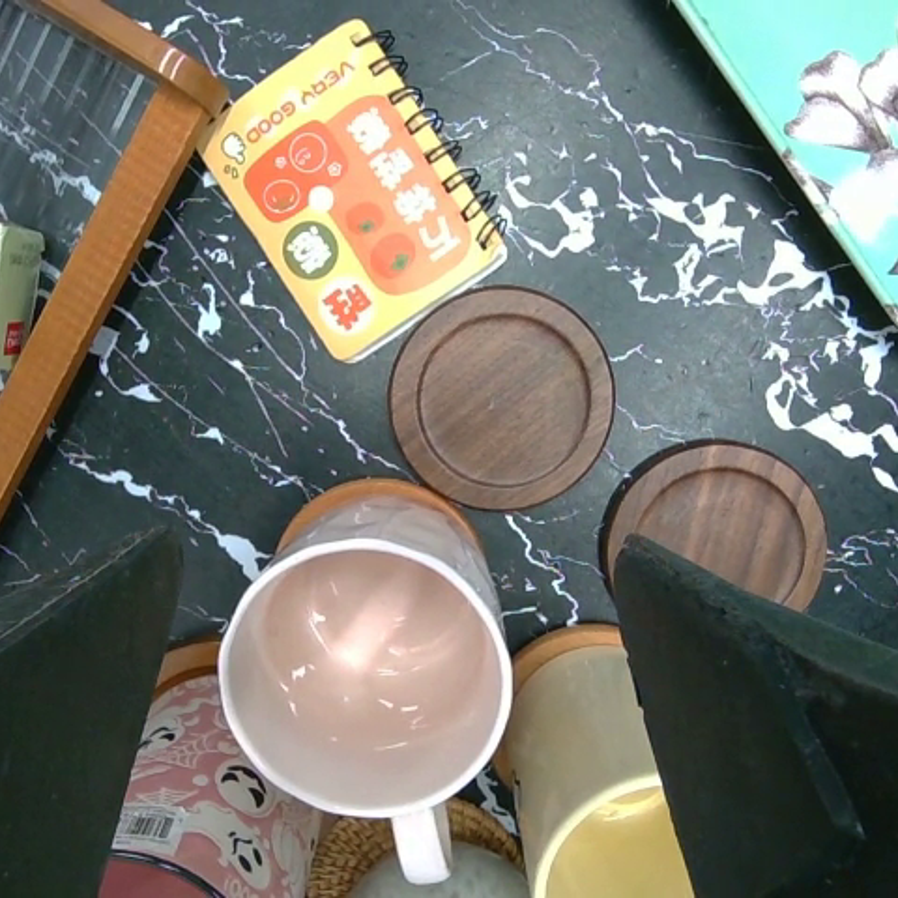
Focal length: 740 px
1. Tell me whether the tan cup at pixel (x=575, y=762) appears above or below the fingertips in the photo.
Below.
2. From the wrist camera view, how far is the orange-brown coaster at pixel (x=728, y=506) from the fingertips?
Approx. 19.7 cm.
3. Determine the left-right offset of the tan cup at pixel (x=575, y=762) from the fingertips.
Right: 5.7 cm.
